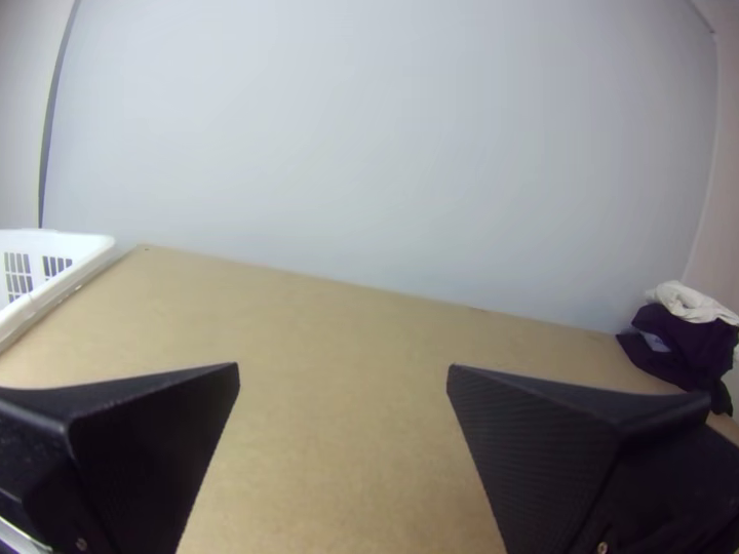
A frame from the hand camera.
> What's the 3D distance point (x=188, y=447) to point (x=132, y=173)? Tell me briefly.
I get 717 millimetres.
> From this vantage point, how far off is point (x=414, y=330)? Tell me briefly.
It's about 475 millimetres away.
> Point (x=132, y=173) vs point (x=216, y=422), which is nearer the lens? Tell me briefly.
Point (x=216, y=422) sits closer.
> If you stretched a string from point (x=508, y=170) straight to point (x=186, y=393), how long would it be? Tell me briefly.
roughly 739 millimetres
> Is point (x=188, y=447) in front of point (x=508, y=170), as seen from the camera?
Yes.
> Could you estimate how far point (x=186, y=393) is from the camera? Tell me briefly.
Somewhere near 70 millimetres.
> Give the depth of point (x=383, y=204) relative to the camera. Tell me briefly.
That's 673 millimetres.
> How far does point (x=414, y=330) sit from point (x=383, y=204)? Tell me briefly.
~292 millimetres
